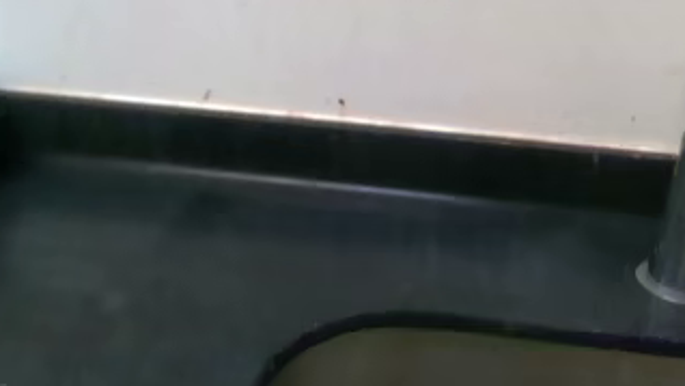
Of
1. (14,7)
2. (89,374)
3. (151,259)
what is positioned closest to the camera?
(89,374)

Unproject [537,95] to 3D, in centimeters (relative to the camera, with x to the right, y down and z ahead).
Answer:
(13.3, -6.6, 47.3)

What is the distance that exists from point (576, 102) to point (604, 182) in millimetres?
57

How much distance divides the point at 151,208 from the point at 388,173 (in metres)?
0.162

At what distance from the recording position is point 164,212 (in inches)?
18.45

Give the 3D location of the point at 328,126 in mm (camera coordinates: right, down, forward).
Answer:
(-9, -47, 494)

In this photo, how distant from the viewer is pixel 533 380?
0.353m

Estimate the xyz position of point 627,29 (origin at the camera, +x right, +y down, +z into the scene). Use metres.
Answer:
(0.184, -0.106, 0.444)

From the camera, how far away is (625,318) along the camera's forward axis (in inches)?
14.74

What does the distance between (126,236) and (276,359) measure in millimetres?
154

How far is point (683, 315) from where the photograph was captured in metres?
0.377

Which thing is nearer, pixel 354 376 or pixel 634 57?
pixel 354 376

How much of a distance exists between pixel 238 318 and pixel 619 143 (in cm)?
28.4

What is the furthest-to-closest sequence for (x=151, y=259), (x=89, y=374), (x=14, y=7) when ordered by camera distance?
1. (x=14, y=7)
2. (x=151, y=259)
3. (x=89, y=374)

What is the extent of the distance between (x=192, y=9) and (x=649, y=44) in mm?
306

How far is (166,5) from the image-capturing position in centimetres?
49.3

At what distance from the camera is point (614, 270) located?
0.415 metres

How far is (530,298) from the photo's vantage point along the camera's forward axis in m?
0.389

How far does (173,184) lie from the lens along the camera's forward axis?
0.507m

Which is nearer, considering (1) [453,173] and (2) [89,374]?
(2) [89,374]

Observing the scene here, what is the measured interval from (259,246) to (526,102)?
0.670ft

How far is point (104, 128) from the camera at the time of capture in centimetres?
52.5
